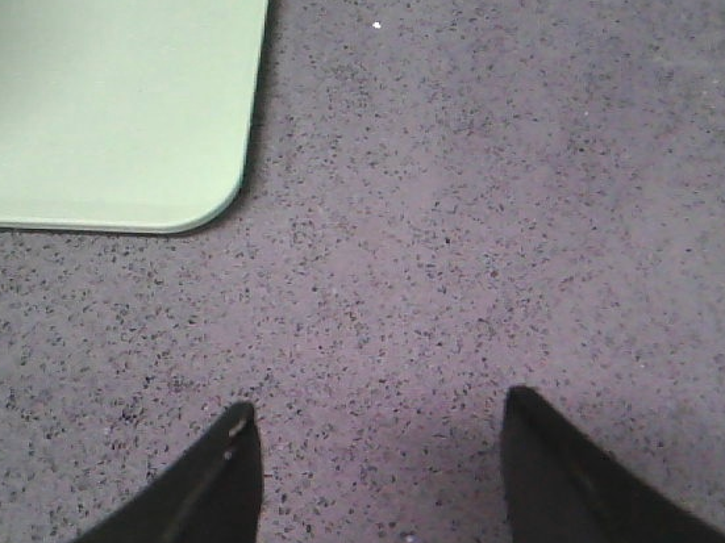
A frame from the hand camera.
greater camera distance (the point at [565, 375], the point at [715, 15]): point at [715, 15]
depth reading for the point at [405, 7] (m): 0.368
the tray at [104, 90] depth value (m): 0.340
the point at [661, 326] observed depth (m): 0.274
